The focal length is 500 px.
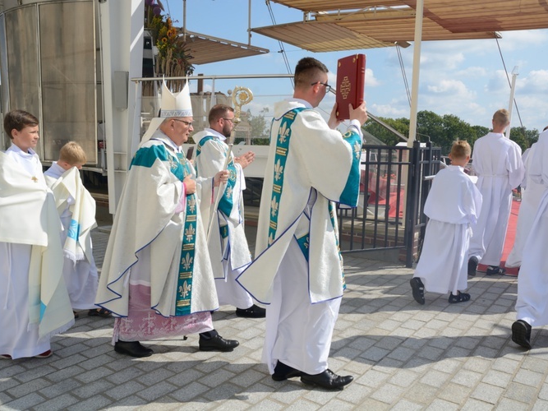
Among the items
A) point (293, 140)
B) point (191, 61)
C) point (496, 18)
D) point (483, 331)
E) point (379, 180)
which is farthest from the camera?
point (191, 61)

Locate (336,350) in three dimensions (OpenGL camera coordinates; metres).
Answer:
(0.53, -1.22, -4.24)

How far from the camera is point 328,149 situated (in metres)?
3.26

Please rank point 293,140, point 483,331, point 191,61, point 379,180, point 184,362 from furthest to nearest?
1. point 191,61
2. point 379,180
3. point 483,331
4. point 184,362
5. point 293,140

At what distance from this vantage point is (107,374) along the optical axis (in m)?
3.78

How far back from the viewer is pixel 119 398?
339 cm

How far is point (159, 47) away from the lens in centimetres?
1037

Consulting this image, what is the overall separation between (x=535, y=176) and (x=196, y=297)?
11.1ft

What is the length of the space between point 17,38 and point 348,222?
7684 millimetres

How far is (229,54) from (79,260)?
9.82 meters

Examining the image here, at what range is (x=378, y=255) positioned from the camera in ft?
25.3

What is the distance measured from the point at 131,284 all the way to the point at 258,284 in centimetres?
116

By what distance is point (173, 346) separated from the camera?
431 cm

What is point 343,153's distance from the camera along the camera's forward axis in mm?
3251

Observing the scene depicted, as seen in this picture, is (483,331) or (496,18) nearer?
(483,331)

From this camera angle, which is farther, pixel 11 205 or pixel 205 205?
pixel 205 205

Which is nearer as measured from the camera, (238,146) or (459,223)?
(459,223)

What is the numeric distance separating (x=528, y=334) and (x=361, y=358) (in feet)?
4.76

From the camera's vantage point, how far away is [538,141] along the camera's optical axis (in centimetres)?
475

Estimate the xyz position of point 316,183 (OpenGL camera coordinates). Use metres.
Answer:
(0.28, 0.14, -3.29)

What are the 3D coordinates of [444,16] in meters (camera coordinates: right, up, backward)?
(2.92, 3.22, -8.57)

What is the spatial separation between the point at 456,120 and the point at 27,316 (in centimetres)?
5213

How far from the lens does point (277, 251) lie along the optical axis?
3.36 meters
